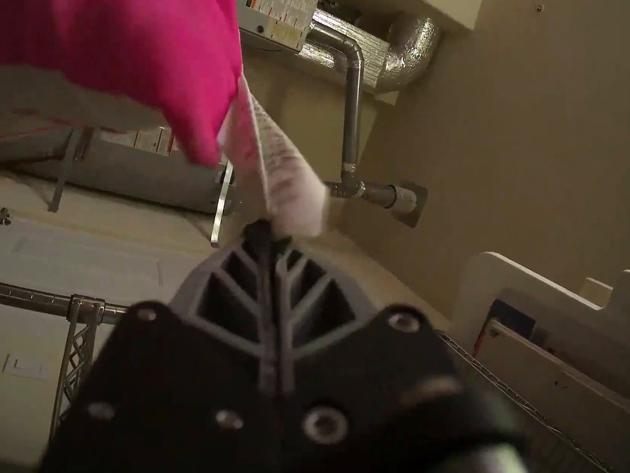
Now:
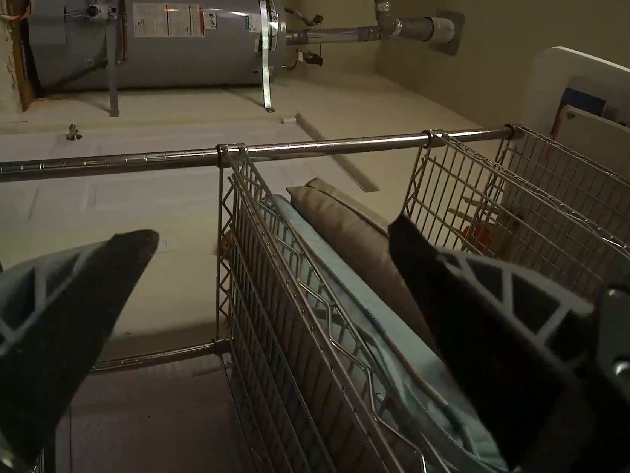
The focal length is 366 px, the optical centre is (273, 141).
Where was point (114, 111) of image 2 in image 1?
[53, 206]
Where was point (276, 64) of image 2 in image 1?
[235, 199]
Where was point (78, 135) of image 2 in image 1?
[7, 221]
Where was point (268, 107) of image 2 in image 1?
[213, 241]
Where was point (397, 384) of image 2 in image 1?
out of view
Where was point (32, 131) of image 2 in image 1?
out of view
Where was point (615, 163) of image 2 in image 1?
[534, 396]
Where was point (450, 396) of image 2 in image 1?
out of view
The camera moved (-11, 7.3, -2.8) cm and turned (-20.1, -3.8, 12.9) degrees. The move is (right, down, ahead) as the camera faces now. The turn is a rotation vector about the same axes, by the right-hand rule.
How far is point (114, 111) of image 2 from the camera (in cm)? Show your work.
In image 1: (53, 206)
Lens distortion: too large to triangulate
Depth by eye ≈ 184.3 cm
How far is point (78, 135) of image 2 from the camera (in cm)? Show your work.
In image 1: (7, 221)
Lens distortion: too large to triangulate
Depth by eye ≈ 164.9 cm
